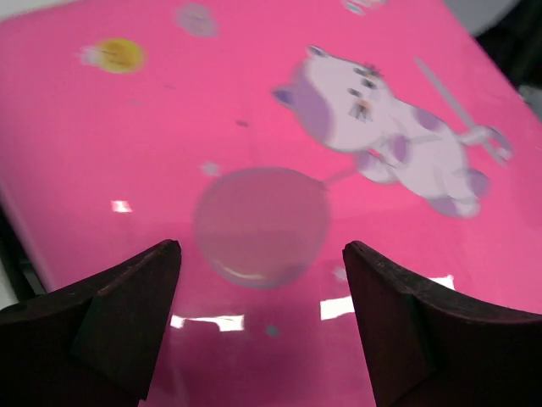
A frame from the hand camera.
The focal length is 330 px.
Moving straight along its axis, the tool tip reaches the level of the cartoon animal near x=341, y=101 after 0.10 m.
For the fingers to line up with the cartoon animal near x=341, y=101, the hand should shift 0.05 m right.
